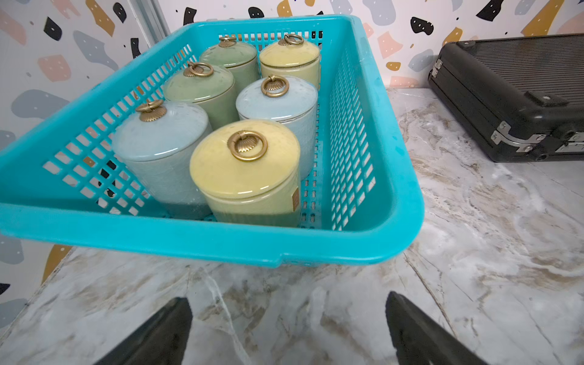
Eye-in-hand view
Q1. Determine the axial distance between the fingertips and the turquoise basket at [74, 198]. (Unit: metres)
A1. 0.08 m

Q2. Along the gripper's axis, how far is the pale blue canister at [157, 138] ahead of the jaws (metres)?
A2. 0.10 m

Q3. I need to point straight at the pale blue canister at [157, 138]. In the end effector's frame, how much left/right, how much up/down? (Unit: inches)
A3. 4 in to the left, 2 in up

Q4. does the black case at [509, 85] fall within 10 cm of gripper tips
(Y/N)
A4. N

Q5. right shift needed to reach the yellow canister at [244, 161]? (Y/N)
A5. N

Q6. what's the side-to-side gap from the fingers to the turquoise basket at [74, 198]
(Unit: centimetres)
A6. 17 cm to the left

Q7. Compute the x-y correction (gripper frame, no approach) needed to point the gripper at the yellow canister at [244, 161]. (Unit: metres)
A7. 0.03 m to the left, 0.04 m up

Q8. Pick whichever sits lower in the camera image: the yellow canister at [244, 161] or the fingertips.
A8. the fingertips

